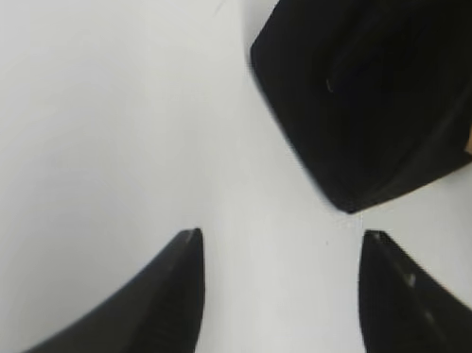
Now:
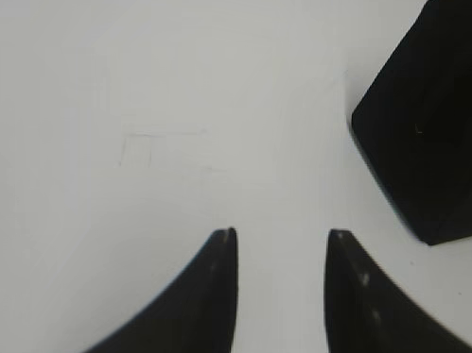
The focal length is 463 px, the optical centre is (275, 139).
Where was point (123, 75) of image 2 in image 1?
out of view
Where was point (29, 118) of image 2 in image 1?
out of view
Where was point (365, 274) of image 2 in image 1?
on the gripper
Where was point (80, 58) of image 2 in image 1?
out of view
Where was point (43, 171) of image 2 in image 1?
out of view
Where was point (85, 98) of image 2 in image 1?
out of view
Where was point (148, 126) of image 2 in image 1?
out of view
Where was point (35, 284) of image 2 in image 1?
out of view
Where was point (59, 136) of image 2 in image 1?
out of view
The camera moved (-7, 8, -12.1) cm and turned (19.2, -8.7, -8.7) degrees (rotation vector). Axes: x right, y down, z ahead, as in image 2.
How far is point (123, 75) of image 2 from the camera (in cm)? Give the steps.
Match in image 1: out of view, so can't triangulate
Depth by eye ≈ 46.5 cm
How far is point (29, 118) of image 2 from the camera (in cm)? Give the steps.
Match in image 1: out of view, so can't triangulate
Depth by eye ≈ 40.8 cm
